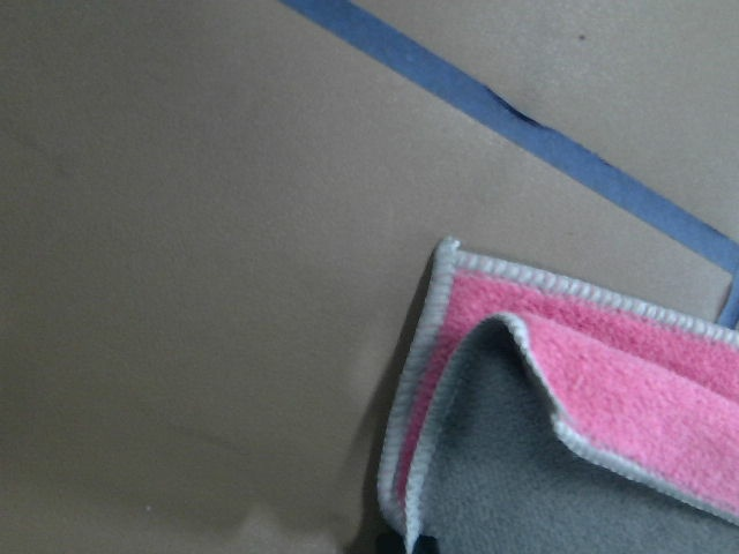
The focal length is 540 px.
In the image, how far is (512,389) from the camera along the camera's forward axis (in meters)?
0.15

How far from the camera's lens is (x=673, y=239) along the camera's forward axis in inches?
6.91

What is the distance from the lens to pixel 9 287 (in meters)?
0.13

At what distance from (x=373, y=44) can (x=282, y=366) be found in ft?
0.30

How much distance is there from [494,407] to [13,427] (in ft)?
0.41

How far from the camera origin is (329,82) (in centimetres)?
14.4

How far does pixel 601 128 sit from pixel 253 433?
0.14m

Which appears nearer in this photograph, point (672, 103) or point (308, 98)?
point (308, 98)

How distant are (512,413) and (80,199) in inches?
5.05

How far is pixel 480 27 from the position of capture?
154 millimetres

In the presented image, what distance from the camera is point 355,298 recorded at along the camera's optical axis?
0.493 ft

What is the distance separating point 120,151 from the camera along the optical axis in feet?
0.44

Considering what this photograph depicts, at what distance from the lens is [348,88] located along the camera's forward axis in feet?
0.48

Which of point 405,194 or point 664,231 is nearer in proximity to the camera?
point 405,194

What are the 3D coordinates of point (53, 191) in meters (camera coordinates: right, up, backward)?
(-0.077, 0.022, -0.130)

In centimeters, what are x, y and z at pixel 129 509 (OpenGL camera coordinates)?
(-6.3, -6.0, -14.0)

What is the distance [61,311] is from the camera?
132 millimetres

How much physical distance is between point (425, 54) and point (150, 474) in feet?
0.45

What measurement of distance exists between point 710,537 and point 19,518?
0.680 feet

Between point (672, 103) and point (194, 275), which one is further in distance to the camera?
point (672, 103)

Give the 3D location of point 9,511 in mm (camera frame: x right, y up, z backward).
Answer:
(-89, -58, -132)
